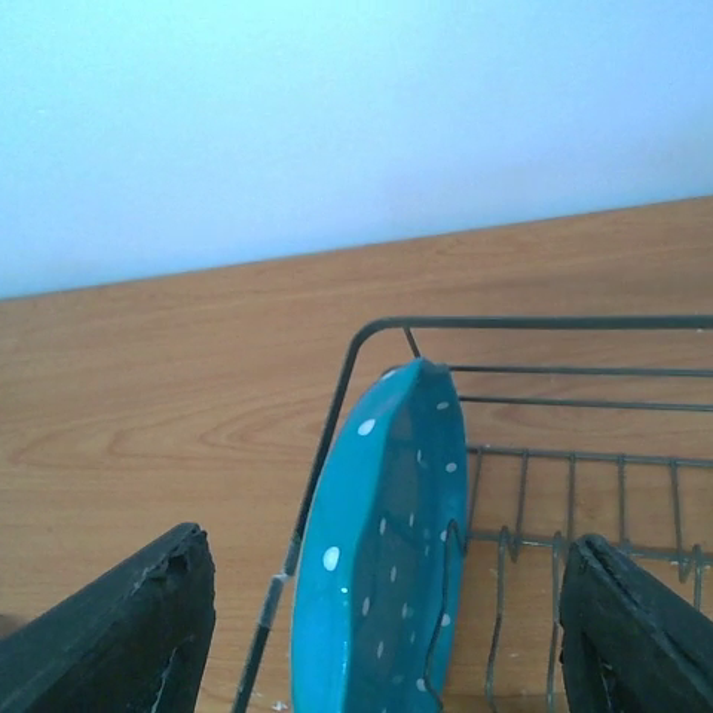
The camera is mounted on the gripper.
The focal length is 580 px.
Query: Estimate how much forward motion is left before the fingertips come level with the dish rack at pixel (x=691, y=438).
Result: 23.1 cm
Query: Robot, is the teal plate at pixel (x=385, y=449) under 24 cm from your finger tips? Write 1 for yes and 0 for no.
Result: 1
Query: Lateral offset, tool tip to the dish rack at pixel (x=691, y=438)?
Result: 19.0 cm to the right
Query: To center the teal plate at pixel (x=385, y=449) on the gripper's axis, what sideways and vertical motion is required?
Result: 0.2 cm to the left; 5.4 cm down
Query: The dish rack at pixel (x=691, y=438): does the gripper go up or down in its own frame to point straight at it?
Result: down
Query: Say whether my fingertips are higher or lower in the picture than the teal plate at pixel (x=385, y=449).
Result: lower
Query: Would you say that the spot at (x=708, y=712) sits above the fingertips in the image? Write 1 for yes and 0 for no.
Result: 0
